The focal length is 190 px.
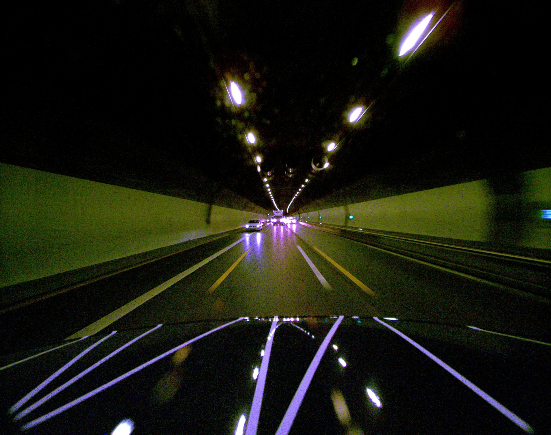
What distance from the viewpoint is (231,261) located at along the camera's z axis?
759 centimetres

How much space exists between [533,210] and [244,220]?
34297 mm

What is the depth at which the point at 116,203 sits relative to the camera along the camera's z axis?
8.01 m

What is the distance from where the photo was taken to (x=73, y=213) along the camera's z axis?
6.38m

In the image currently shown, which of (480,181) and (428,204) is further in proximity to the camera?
(428,204)

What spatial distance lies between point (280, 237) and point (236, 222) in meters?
17.4

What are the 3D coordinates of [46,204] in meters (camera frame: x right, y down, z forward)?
(-6.69, -0.45, 5.62)

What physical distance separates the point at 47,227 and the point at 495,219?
1716 centimetres

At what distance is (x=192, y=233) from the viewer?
1495 centimetres

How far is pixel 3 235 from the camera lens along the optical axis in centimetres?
478

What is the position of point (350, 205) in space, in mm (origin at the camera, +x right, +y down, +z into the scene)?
(10291, -2048, 27083)

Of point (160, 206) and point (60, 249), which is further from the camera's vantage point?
point (160, 206)

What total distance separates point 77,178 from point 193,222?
936 cm

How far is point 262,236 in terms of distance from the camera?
1748cm

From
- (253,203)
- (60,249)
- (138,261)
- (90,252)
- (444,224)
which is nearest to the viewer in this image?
(60,249)

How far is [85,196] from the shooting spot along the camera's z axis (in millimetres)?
6664

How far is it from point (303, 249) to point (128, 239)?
7903mm

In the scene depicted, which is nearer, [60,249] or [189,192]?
[60,249]

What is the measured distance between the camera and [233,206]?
2706 centimetres

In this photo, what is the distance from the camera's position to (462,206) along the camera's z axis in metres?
10.6

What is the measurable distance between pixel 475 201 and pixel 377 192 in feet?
30.7

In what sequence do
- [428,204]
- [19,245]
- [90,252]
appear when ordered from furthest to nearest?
[428,204] → [90,252] → [19,245]

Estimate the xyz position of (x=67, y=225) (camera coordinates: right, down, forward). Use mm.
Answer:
(-6735, 198, 6248)
